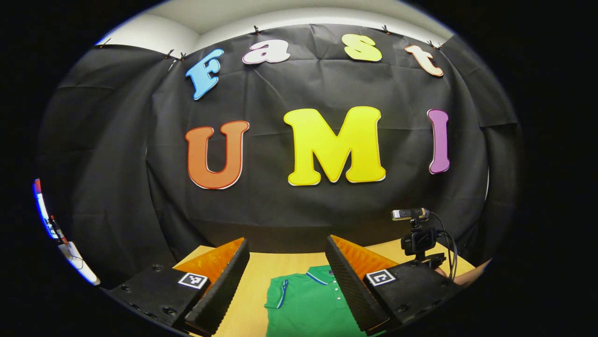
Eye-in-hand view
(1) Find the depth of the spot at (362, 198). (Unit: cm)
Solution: 45.8 cm from the camera.
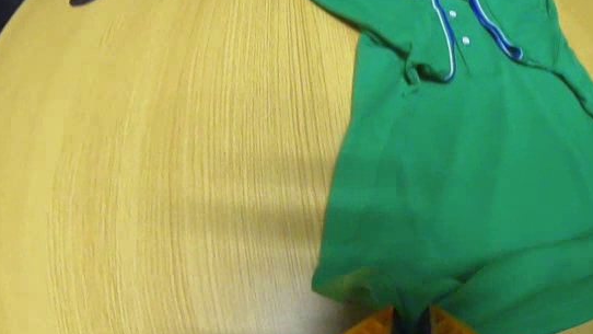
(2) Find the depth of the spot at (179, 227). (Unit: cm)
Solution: 24.1 cm from the camera.
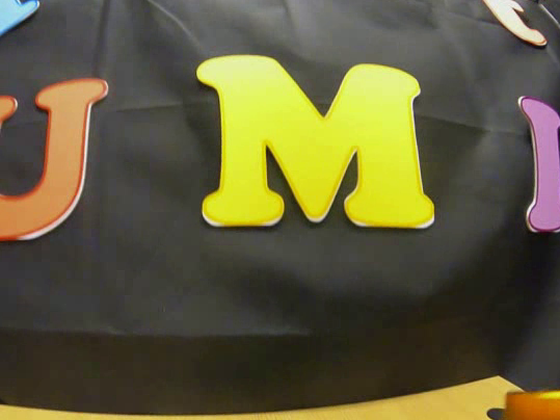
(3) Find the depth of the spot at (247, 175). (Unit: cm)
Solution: 41.8 cm from the camera.
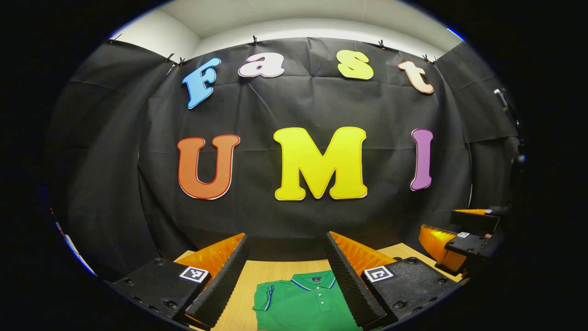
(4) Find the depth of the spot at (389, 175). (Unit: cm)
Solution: 48.4 cm from the camera.
